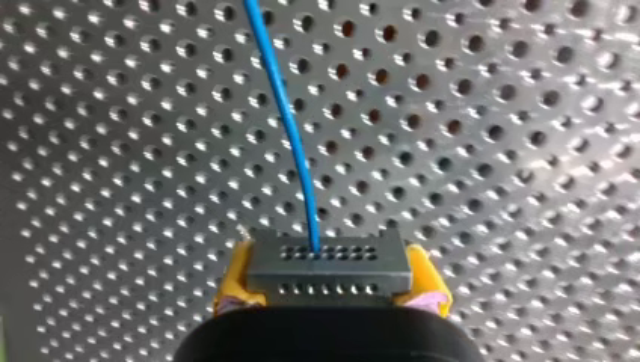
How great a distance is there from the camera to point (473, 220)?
245mm

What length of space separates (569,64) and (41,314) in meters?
0.366

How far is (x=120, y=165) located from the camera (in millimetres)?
269

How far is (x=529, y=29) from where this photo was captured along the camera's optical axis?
8.10 inches

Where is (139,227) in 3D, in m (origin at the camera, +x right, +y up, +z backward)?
(-0.114, -0.021, -0.286)

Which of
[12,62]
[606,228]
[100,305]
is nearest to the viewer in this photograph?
[606,228]

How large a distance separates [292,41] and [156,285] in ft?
0.593

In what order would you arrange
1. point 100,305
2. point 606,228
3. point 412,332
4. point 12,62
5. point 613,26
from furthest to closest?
point 100,305 → point 12,62 → point 606,228 → point 613,26 → point 412,332

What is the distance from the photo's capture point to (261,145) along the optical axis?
248mm

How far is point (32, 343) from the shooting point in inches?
13.41

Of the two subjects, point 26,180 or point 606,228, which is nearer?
point 606,228

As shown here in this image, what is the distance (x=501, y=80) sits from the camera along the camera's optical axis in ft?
0.708

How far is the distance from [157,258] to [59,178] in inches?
2.99

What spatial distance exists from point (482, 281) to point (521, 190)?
0.057 m

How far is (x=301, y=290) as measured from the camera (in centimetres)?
11.8

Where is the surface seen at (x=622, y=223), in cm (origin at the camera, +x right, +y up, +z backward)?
(15.3, -1.5, -23.2)

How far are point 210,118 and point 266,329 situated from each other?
0.187 meters

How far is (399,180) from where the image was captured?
0.243m

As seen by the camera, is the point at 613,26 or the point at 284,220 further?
the point at 284,220

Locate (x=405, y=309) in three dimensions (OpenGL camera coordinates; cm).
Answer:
(1.5, -2.2, -8.4)

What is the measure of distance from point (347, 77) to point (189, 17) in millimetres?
85

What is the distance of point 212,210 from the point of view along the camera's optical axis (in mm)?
270

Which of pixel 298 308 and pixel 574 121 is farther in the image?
pixel 574 121
